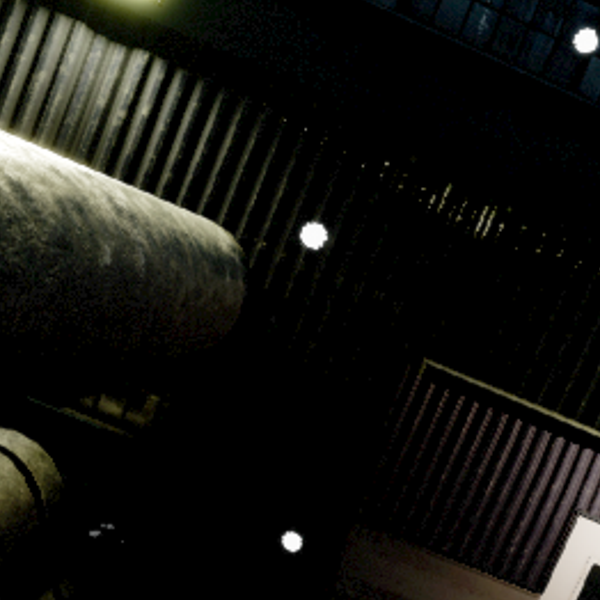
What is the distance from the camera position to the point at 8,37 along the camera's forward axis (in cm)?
607

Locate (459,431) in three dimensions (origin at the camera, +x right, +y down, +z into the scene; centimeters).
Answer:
(171, 141, 754)

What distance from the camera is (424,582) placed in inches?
298

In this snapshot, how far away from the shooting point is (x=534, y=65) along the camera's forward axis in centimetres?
567

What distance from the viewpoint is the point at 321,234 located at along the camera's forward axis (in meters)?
4.09

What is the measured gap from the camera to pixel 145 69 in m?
5.93

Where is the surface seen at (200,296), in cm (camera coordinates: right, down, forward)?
(-54, 0, 436)

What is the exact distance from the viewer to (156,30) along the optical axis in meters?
5.92

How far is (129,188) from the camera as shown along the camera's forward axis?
13.1 ft

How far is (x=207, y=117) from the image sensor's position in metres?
5.87

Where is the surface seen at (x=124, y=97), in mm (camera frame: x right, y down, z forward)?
(-1241, -1464, 5957)

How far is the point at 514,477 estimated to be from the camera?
24.4 feet
